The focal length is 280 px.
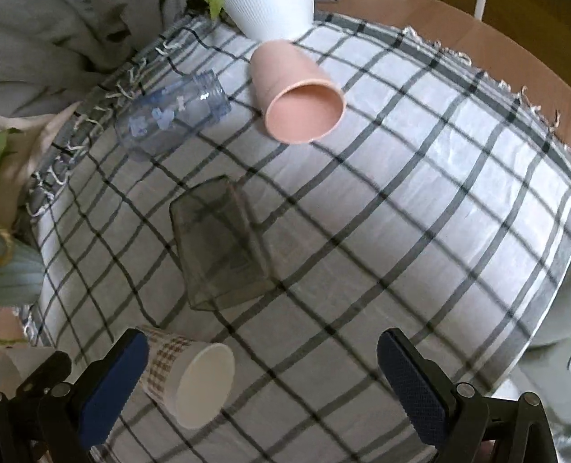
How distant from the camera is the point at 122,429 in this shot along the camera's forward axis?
214mm

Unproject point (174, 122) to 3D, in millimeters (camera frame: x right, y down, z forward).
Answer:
(-111, -114, 254)

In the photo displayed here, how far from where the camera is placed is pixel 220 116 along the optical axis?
28.9 centimetres

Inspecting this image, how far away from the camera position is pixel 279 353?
21.2 centimetres

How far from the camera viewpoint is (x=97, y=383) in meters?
0.060

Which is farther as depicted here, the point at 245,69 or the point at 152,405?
the point at 245,69

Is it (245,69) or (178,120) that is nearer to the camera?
(178,120)

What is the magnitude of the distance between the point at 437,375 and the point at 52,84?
0.517 meters

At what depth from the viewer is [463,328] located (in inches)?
7.25

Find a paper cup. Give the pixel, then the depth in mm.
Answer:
(191, 381), 165 mm

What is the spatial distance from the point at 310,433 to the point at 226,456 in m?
0.084

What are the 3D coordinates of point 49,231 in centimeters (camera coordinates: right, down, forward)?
(-37.6, -0.7, 32.9)

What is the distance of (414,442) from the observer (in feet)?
0.535

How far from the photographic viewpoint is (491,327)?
0.177 metres

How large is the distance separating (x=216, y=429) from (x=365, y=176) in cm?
26.8

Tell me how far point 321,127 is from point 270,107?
0.219 ft

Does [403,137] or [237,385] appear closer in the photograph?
[237,385]

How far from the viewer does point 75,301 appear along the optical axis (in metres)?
0.277
